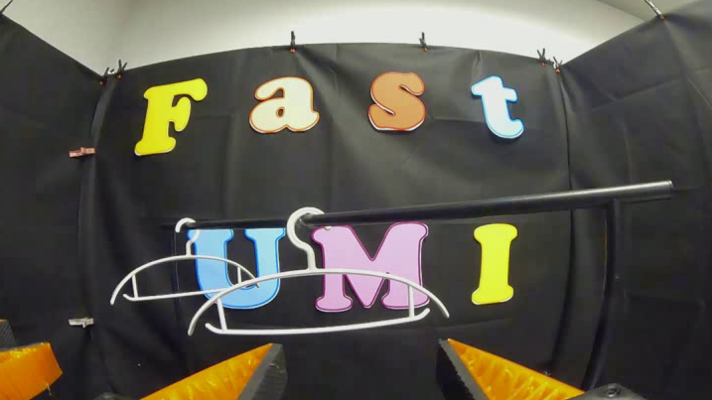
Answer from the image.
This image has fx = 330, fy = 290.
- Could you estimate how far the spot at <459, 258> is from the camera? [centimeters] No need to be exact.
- approx. 92 centimeters
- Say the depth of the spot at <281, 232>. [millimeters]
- approx. 910 millimeters
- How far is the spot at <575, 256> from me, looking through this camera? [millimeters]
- approx. 940 millimeters
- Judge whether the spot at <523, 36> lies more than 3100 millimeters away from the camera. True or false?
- false
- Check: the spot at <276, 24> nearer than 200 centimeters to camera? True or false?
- true
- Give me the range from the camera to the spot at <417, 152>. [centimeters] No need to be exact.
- approx. 101 centimeters
